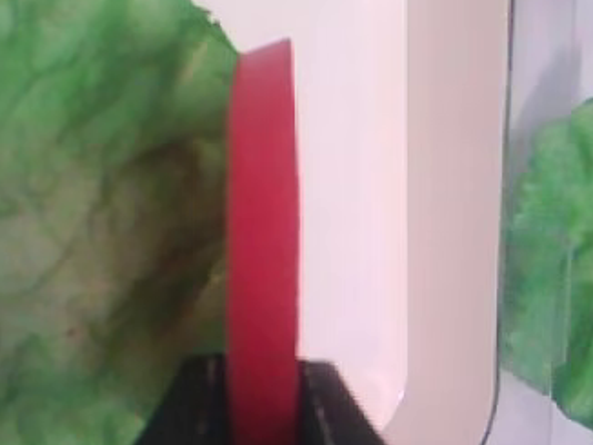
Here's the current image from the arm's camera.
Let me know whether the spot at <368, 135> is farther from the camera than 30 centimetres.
nope
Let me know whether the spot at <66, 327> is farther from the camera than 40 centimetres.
nope
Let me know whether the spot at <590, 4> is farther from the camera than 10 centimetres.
yep
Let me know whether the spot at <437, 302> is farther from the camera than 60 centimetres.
nope
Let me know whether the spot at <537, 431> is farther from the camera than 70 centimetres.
nope
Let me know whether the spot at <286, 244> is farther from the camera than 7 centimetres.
yep
